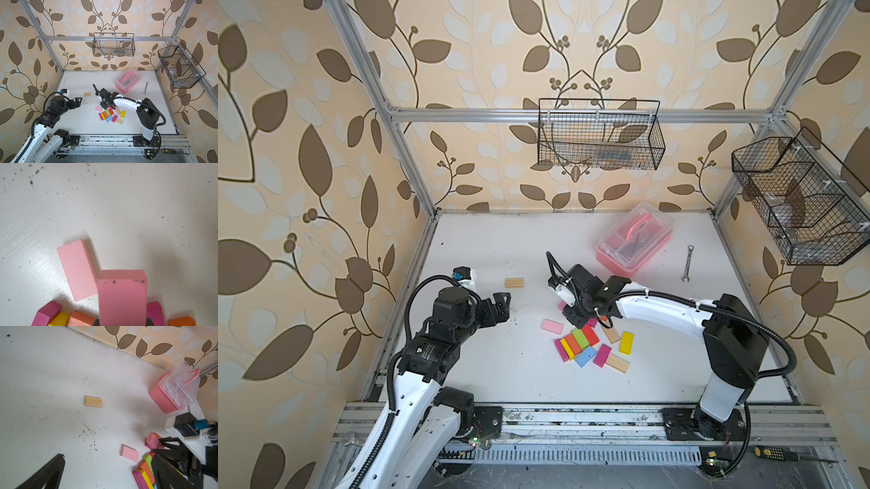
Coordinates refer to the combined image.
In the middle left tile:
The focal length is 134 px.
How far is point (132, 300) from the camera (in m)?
0.079
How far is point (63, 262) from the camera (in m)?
0.146
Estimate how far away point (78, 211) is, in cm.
16.1
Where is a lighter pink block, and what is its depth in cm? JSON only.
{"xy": [77, 269], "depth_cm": 14.8}
